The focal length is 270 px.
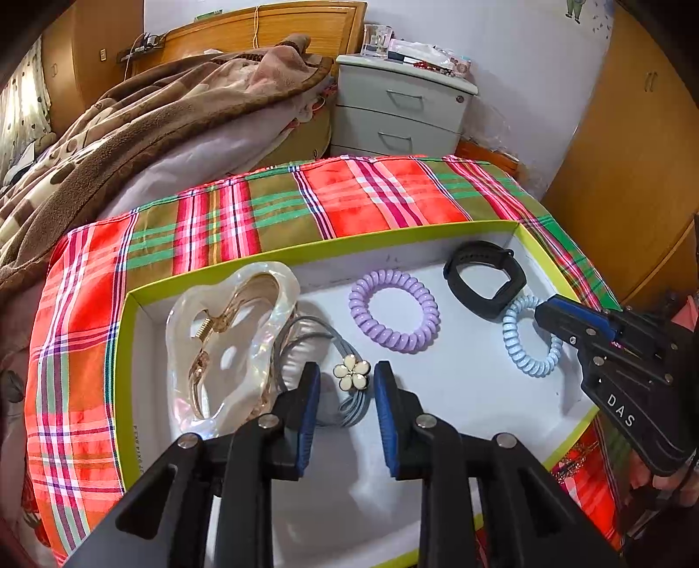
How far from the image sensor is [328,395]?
12.4 cm

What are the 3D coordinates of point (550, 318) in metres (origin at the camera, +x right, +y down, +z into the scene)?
(0.127, 0.011, 0.131)

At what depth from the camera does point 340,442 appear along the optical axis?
0.112 meters

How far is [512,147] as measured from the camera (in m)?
0.905

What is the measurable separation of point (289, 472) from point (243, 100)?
1.865 ft

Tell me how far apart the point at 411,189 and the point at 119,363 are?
0.254 m

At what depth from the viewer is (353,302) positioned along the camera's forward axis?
15.0 cm

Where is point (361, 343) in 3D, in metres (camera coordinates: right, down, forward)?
(0.008, 0.023, 0.142)

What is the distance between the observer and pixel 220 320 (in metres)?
0.113

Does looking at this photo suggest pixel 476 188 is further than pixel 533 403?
Yes

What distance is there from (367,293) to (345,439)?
82 millimetres

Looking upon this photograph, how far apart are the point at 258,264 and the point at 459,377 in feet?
0.400

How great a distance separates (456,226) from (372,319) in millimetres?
86

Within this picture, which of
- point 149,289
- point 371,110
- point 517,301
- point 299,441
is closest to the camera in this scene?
point 299,441

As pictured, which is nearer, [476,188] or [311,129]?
[476,188]

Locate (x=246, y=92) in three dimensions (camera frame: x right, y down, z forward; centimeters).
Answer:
(-21.7, -45.3, 42.7)

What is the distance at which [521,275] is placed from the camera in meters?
0.162

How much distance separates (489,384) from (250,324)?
0.140 metres

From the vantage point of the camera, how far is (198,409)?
0.269ft

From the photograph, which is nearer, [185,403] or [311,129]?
[185,403]

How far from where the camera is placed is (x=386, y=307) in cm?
15.6

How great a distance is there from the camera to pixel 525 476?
0.161 ft

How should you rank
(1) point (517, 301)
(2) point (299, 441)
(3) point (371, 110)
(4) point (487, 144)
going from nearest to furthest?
(2) point (299, 441), (1) point (517, 301), (3) point (371, 110), (4) point (487, 144)
